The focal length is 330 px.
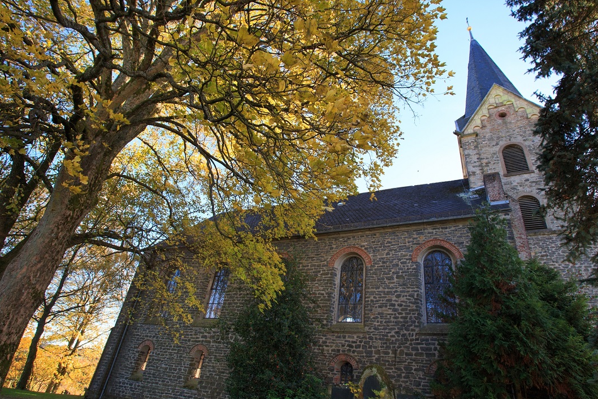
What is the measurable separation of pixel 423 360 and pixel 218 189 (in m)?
7.06

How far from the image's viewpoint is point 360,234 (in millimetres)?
11693

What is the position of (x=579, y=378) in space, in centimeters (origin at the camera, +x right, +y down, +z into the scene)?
(530, 338, 607)

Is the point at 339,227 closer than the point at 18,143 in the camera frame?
No

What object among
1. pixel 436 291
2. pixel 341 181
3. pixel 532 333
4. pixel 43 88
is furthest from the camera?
pixel 436 291

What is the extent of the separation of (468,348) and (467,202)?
19.0 feet

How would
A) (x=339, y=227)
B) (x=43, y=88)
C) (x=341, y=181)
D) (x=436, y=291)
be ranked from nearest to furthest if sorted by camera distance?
(x=341, y=181) < (x=43, y=88) < (x=436, y=291) < (x=339, y=227)

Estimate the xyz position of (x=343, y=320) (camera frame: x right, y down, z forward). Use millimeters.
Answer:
(1466, 3975, 10786)

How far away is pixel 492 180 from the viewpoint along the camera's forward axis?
11.6m

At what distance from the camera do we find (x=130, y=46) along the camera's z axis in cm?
741

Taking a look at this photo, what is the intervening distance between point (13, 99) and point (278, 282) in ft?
18.2

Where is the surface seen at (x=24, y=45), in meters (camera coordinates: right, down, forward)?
(-3.39, -1.90, 4.22)

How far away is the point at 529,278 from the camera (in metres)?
7.68

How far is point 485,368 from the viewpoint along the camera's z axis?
653cm

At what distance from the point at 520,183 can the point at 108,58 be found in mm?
12935

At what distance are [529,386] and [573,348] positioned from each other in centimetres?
116

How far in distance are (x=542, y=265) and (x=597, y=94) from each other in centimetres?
517

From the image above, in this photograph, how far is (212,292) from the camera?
14.2m

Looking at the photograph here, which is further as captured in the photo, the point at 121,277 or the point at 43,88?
the point at 121,277

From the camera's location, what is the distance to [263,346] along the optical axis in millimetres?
9030

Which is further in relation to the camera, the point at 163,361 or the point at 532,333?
the point at 163,361

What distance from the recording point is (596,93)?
16.5 feet

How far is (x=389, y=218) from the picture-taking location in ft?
37.8
